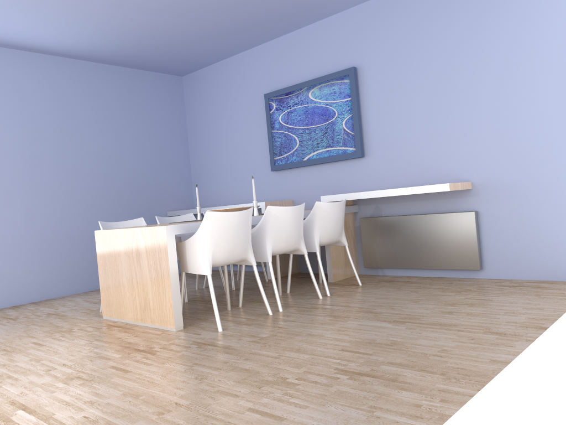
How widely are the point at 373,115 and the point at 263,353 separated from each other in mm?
2969

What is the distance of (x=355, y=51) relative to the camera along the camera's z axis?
4.93m

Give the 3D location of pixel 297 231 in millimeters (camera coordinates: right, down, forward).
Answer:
(117, 152, 3915)

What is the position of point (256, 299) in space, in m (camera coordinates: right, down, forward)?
(-0.23, 0.75, 4.23)

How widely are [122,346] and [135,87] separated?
4.14 meters

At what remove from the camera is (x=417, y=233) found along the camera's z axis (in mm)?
4528

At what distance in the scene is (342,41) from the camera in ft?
16.5

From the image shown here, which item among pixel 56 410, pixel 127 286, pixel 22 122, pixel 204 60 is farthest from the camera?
pixel 204 60

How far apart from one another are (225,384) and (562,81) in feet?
10.9

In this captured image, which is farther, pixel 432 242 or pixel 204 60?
pixel 204 60

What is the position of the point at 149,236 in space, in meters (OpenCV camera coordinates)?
(-0.94, 0.17, 3.45)

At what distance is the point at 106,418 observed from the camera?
1.96m

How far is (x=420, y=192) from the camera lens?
13.3ft

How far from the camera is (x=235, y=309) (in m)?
3.87

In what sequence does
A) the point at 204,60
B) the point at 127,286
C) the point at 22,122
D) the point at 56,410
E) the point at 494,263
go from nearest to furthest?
the point at 56,410
the point at 127,286
the point at 494,263
the point at 22,122
the point at 204,60

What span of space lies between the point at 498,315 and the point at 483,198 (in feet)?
4.84

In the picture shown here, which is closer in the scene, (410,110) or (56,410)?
(56,410)

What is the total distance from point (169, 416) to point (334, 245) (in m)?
3.07

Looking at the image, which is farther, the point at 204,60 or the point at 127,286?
the point at 204,60

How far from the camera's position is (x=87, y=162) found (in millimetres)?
5742

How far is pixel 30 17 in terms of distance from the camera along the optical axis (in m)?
4.48

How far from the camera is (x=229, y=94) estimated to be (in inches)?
245

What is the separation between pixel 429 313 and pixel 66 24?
4.18 meters
